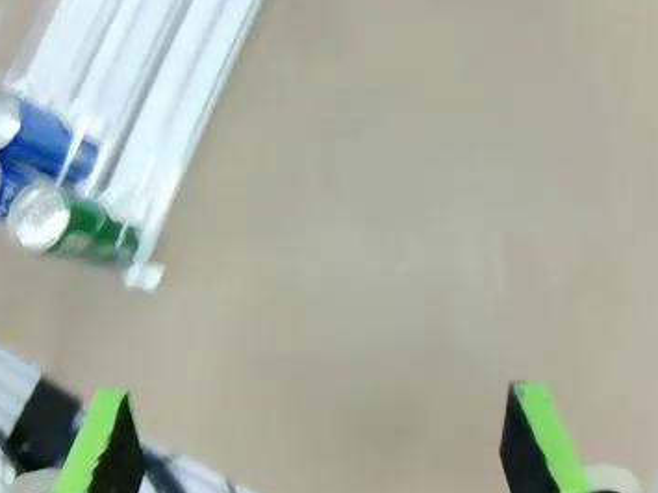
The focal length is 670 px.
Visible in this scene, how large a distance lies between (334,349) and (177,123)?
0.247 meters

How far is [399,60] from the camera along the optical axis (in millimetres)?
572

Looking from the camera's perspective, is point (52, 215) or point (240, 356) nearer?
point (52, 215)

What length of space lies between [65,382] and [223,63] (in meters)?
0.335

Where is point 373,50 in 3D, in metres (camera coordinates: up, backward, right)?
(0.172, -0.577, 0.039)

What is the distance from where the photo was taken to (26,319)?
61.8 cm

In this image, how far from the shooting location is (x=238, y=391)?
22.54 inches

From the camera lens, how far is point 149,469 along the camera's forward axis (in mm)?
728

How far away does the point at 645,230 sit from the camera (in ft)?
1.720

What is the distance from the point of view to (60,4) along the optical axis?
2.081 ft

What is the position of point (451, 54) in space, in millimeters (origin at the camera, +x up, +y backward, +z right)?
(166, -564, 107)

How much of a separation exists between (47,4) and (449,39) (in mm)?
423

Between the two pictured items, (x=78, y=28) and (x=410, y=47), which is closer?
(x=410, y=47)

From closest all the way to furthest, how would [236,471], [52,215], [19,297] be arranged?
[52,215] < [236,471] < [19,297]

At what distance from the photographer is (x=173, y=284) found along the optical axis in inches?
23.30

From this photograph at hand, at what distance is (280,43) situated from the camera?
0.593 meters

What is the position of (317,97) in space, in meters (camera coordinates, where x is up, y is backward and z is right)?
(0.131, -0.583, -0.010)

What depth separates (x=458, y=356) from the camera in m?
0.543

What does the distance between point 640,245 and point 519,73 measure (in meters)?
0.180

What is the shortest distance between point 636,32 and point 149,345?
520 mm

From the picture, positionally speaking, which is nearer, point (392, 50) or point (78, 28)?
point (392, 50)

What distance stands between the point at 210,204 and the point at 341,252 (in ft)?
0.412

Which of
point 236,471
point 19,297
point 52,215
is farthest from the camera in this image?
point 19,297
